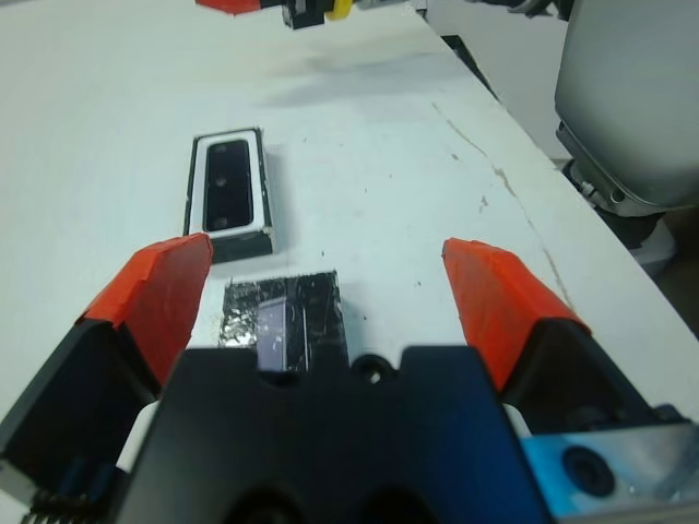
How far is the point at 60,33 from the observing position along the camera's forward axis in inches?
19.29

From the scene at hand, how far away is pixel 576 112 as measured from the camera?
23.1 centimetres

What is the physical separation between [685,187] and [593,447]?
0.761ft

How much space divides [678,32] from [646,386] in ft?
0.614

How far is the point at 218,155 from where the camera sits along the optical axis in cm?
22.5

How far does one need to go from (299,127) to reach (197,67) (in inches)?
7.17

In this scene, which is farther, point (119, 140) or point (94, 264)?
point (119, 140)

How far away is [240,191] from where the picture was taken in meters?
0.202

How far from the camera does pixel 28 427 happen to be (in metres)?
0.053

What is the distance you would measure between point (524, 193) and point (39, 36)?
2.380 feet

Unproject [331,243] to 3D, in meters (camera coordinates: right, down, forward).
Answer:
(0.002, -0.019, 0.200)

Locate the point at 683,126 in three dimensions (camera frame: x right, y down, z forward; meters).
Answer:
(0.194, -0.082, 0.171)

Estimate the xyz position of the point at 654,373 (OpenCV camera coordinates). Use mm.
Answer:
(144, 44, 141)

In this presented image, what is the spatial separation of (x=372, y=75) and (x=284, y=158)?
142mm

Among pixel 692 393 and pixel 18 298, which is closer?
pixel 692 393

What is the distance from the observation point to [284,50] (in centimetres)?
36.7

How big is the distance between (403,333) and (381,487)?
0.125 m

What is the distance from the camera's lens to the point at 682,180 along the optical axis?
182mm

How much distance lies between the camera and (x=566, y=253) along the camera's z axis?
181mm

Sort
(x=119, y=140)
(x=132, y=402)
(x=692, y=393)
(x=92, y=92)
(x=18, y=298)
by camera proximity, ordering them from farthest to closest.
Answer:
(x=92, y=92) → (x=119, y=140) → (x=18, y=298) → (x=692, y=393) → (x=132, y=402)

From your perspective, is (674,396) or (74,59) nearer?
(674,396)

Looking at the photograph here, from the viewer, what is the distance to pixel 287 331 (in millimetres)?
137

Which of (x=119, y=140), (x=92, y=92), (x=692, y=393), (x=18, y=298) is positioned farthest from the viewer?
(x=92, y=92)
